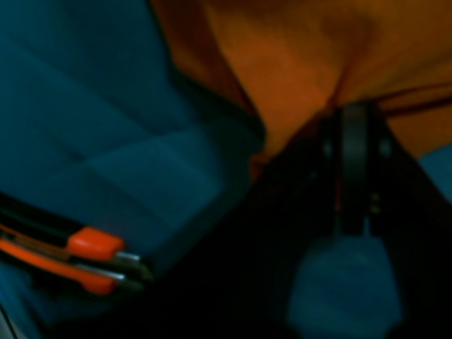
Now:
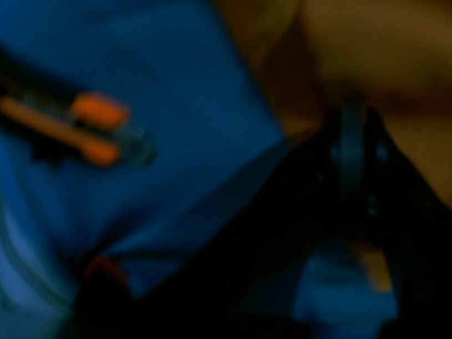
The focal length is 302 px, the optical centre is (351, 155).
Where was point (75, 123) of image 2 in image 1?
[70, 258]
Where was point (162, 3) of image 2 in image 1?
[142, 146]
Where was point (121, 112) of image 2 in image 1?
[113, 245]
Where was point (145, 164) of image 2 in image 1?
[143, 286]
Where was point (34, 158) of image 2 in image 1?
[33, 284]
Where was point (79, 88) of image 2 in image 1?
[70, 223]
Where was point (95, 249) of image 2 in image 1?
out of view
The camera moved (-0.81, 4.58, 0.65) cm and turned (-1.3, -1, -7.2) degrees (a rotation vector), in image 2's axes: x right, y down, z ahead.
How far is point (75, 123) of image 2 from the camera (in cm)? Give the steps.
Same point in image 1: (70, 258)
Lens distortion: too large to triangulate
Depth: about 14.4 cm
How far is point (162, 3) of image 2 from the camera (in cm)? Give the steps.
Same point in image 1: (142, 146)
Lens distortion: small
Corrected for the turn = (142, 146) rotated by (1.3, 1, 7.2) degrees = (152, 114)
Parallax in y = 114 - 3 = 111 px
Pixels from centre = 114 - 155 = -41 px
Depth = (focal length * move down - pixels from centre * move ahead) / parallax = (302 * 4.58 - (-41) * 0.65) / 111 = (1383.16 - (-26.65)) / 111 = 1409.81 / 111 = 12.7 cm
